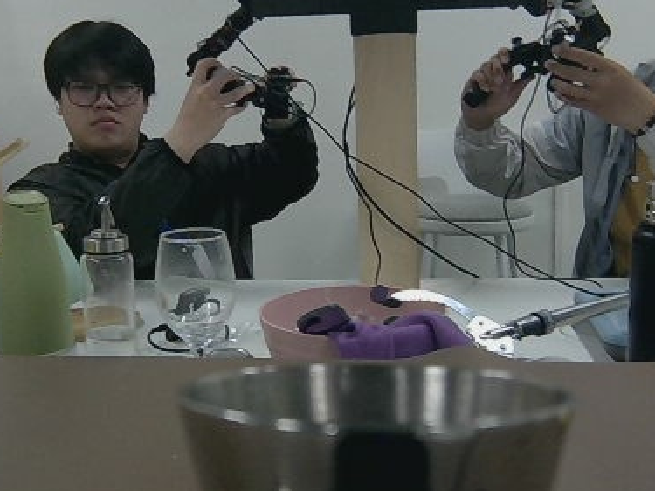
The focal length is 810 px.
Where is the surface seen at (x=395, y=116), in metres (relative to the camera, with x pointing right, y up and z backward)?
(0.102, 0.195, -1.225)

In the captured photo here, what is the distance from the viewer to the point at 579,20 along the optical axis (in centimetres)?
124.5

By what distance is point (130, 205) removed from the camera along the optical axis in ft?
4.169

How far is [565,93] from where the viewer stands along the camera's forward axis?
49.09 inches

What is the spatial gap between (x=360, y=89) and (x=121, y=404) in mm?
744

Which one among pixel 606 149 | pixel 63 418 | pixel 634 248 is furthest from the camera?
pixel 606 149

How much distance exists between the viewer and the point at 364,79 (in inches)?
47.93

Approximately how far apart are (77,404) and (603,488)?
0.364 m

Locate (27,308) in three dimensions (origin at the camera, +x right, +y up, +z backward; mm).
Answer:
(-281, -59, -747)

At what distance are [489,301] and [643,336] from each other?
42.2 centimetres

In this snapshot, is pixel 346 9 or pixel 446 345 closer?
pixel 446 345

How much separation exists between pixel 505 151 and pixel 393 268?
0.403m

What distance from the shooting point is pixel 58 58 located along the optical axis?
4.303 feet

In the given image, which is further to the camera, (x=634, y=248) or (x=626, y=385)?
(x=634, y=248)

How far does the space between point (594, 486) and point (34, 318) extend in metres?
0.515

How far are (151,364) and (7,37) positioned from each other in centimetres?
213.0

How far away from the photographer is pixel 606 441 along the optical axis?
524mm

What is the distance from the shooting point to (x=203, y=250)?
2.428 ft

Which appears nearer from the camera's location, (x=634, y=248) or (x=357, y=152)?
(x=634, y=248)

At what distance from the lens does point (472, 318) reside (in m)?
0.847

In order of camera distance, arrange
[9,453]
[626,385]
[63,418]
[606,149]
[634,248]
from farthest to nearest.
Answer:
[606,149] > [634,248] > [626,385] > [63,418] > [9,453]

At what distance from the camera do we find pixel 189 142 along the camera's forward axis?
4.108 ft

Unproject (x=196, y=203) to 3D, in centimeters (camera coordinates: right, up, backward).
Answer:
(-23.9, 7.6, -146.8)
